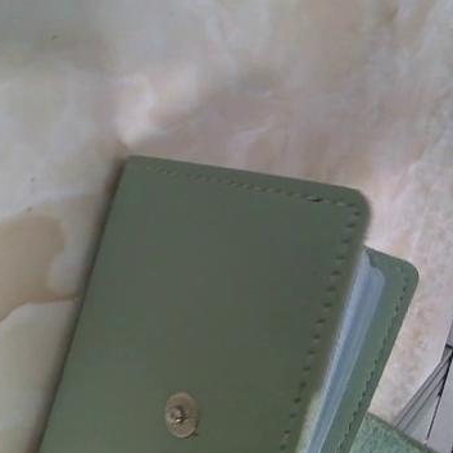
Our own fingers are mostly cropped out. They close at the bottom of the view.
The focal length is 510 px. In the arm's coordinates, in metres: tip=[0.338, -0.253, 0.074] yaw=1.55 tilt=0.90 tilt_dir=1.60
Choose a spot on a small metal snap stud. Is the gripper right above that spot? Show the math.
Small metal snap stud: pixel (180, 416)
Spot straight below the gripper: (21, 325)
Gap right in the picture ~ 0.009 m
Gap up in the picture ~ -0.011 m
Picture right, in the arm's axes = (cos(yaw), sin(yaw)) = (cos(1.55), sin(1.55)) = (0.021, 1.000)
Picture up, in the arm's axes = (-sin(yaw), cos(yaw)) = (-1.000, 0.021)
Move = gap right * picture right + gap up * picture up = 0.009 * (0.021, 1.000) + (-0.011) * (-1.000, 0.021) = (0.011, 0.009) m
New position = tip + move = (0.338, -0.253) + (0.011, 0.009) = (0.349, -0.244) m
Length of the move = sqrt(0.011**2 + 0.009**2) = 0.014 m
Lined up (within 0.02 m)? 0.014 < 0.02, so yes
